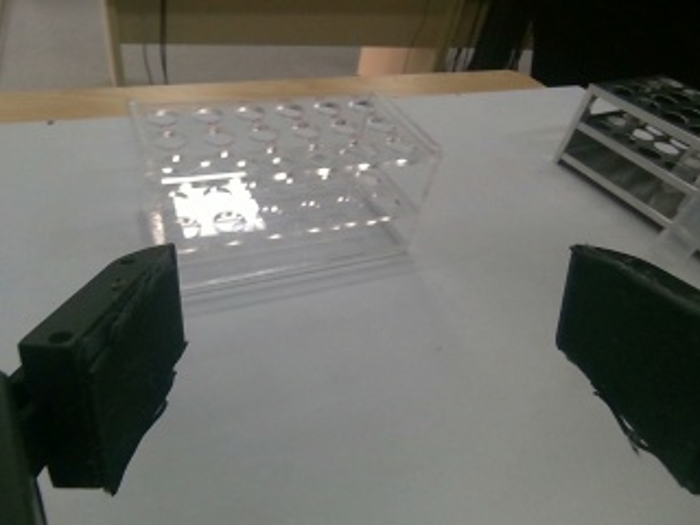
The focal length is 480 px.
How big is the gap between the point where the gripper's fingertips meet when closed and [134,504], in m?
0.129

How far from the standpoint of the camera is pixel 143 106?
9.66 inches

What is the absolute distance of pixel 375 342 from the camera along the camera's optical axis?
0.248 metres

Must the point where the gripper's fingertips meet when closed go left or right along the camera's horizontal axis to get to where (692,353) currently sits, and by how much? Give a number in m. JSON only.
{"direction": "right", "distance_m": 0.048}

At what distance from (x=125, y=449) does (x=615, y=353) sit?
0.280 feet

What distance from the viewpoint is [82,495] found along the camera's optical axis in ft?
0.546

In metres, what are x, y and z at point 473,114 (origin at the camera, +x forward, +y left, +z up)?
(0.492, -0.126, 0.151)

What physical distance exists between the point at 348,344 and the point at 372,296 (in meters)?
0.040

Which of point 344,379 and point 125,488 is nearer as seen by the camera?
point 125,488

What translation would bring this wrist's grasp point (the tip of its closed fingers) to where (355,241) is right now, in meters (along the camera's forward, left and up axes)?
(0.179, 0.000, 0.019)

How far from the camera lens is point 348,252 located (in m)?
0.297

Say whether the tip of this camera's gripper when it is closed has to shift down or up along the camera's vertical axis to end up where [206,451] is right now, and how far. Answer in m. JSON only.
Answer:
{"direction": "down", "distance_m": 0.070}

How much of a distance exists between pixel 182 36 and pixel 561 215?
136.8cm

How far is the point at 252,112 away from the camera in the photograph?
0.870 ft

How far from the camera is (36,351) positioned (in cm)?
5.9

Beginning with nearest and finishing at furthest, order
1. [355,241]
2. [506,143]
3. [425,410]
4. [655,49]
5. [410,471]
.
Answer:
[410,471] < [425,410] < [355,241] < [506,143] < [655,49]

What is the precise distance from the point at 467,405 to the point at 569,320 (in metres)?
0.141

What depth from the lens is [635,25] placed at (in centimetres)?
114.7

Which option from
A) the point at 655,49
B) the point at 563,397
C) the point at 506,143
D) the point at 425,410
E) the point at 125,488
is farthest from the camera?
the point at 655,49

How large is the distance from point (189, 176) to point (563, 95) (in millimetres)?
527

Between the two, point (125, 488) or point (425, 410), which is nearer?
point (125, 488)

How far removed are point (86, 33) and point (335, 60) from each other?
4.088 feet

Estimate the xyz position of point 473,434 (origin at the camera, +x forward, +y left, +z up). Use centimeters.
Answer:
(21.9, -5.6, -7.8)

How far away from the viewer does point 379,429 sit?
212mm

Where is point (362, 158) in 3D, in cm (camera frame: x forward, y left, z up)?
(24.8, -0.6, 5.4)

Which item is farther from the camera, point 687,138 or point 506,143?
point 506,143

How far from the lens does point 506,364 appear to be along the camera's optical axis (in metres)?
0.254
